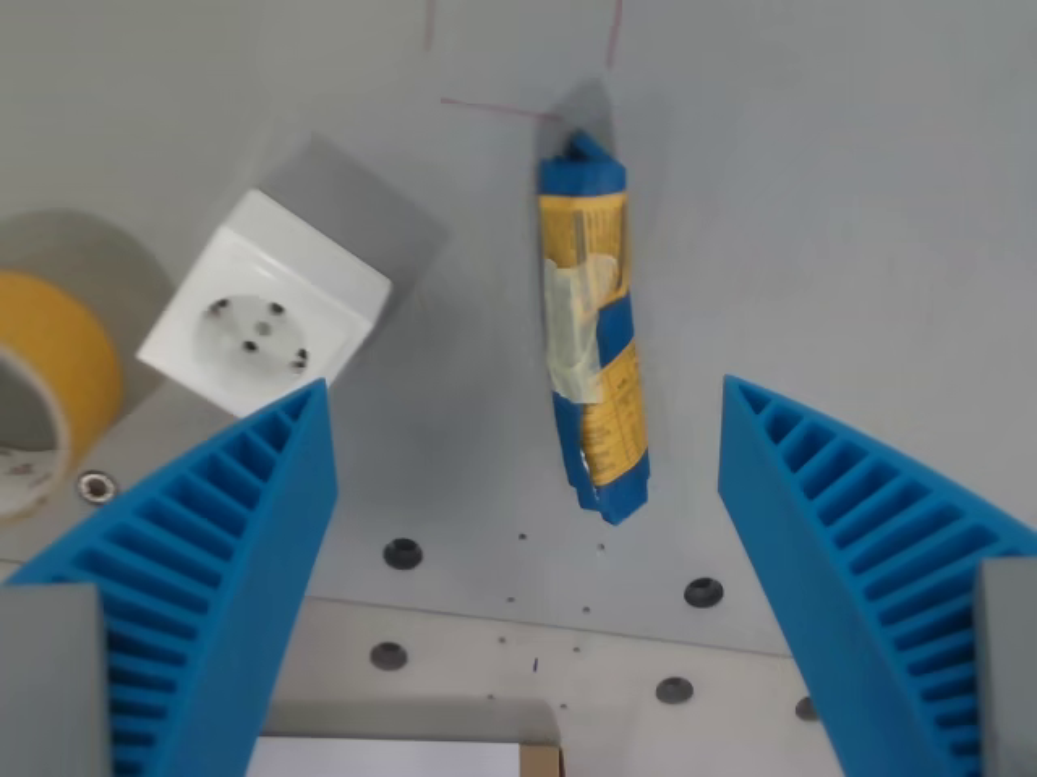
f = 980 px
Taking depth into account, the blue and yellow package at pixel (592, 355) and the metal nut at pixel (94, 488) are 23 centimeters apart.
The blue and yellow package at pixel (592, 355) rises 4 centimeters from the table.
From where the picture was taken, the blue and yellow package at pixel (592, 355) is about 37 centimeters away.
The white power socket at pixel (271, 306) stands 5 centimeters high.
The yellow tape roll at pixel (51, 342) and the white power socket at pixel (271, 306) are 8 centimeters apart.
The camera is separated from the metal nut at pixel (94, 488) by 43 centimeters.
